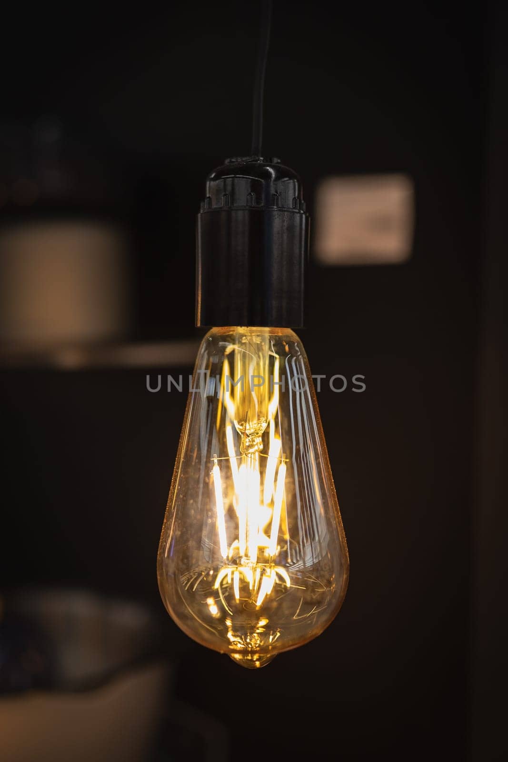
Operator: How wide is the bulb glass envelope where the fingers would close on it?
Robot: 5.7 centimeters
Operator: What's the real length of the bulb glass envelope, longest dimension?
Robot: 11.4 centimeters
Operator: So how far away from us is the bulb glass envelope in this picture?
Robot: 32.5 centimeters
